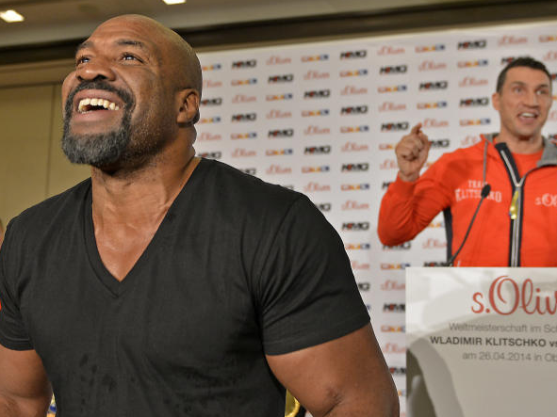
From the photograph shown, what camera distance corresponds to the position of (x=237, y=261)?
1.14m

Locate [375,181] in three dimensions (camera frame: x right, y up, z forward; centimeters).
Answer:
(68, 19, 480)

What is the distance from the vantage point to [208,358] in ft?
3.66

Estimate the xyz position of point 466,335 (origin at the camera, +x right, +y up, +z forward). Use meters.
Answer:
(0.57, -0.39, 2.07)

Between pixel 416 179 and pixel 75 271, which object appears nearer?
pixel 75 271

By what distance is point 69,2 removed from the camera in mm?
5542

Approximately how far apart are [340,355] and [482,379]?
43.8 inches

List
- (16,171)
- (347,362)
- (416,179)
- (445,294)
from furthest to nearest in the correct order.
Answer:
(16,171) > (416,179) > (445,294) > (347,362)

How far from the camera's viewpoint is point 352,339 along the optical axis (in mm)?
1087

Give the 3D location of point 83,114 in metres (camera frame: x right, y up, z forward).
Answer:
(-0.36, 0.17, 1.30)

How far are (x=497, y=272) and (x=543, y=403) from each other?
41 cm

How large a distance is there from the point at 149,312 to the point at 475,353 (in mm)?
1241

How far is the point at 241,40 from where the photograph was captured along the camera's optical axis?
5.43 meters

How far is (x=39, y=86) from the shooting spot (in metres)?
6.84

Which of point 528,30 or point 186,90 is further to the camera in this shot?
point 528,30

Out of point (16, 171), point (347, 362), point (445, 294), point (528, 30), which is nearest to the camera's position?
point (347, 362)

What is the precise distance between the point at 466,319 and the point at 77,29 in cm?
489

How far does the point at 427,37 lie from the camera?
16.0 ft

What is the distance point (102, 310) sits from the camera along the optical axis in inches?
46.8

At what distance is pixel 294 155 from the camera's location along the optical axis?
501cm

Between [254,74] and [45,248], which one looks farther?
[254,74]

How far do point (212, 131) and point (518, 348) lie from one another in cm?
355

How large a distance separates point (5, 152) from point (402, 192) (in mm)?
5111
